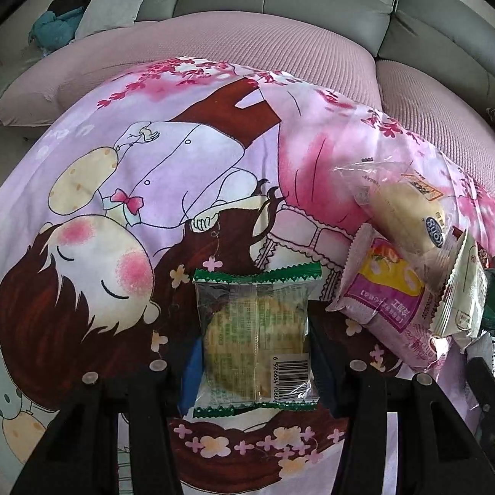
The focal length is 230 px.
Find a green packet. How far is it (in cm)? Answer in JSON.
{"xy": [253, 318], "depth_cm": 10.1}
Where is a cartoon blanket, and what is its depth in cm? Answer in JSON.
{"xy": [183, 165], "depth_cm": 14.5}
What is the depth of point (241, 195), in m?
0.147
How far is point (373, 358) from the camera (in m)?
0.124
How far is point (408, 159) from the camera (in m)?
0.188
